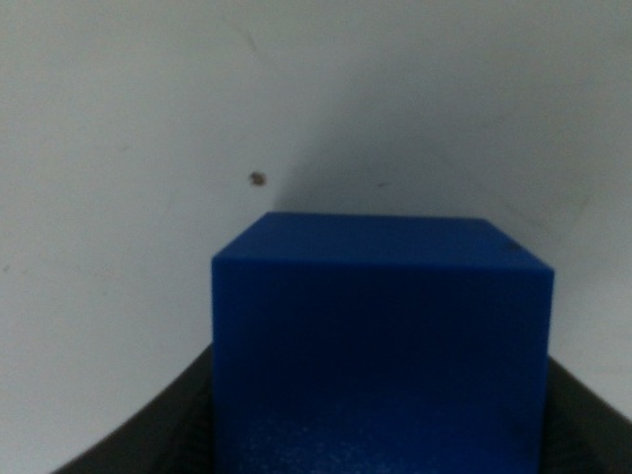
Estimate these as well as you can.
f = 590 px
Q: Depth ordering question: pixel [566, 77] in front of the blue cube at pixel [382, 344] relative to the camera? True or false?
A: False.
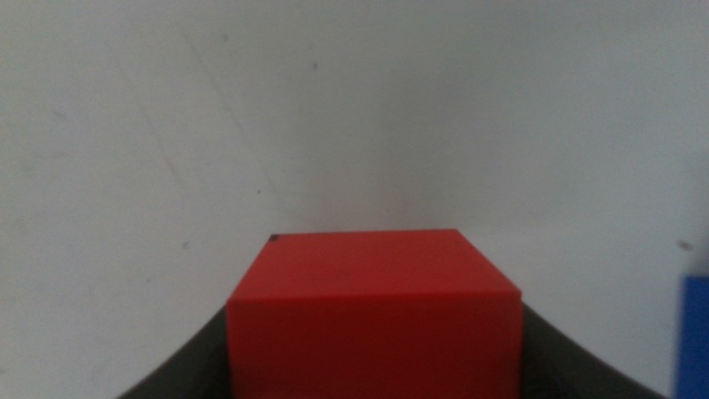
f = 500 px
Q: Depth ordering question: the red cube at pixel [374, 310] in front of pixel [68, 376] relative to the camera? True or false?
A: True.
